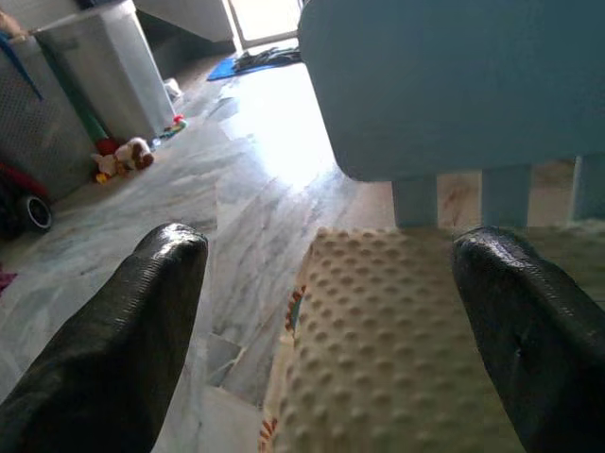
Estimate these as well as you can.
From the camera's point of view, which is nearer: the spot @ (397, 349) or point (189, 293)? The closer one is point (189, 293).
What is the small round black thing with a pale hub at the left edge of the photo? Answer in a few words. A small wheel
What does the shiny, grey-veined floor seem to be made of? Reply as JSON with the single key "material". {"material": "marble"}
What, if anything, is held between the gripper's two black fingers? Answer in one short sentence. The gripper is not holding anything.
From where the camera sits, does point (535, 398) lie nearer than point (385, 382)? yes
